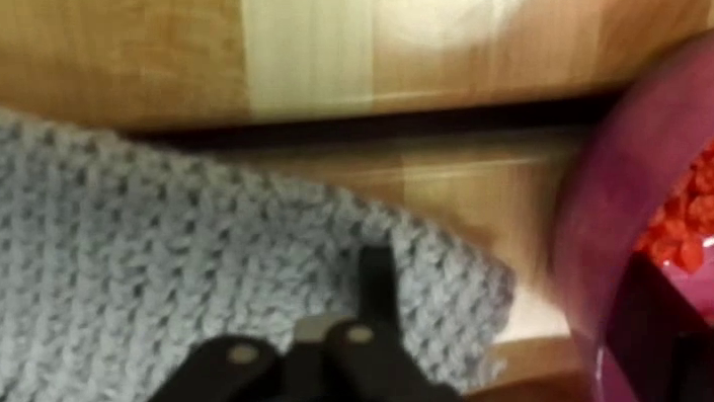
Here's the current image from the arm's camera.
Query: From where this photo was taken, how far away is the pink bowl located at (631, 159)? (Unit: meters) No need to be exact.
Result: 0.15 m.
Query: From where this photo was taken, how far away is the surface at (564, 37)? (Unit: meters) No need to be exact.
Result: 0.16 m.
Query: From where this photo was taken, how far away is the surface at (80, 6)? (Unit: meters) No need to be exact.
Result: 0.14 m.
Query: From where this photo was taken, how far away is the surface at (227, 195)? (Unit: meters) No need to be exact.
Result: 0.15 m.
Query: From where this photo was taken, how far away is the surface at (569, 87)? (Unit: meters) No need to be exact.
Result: 0.17 m.
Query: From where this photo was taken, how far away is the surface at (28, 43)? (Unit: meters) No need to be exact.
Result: 0.15 m.
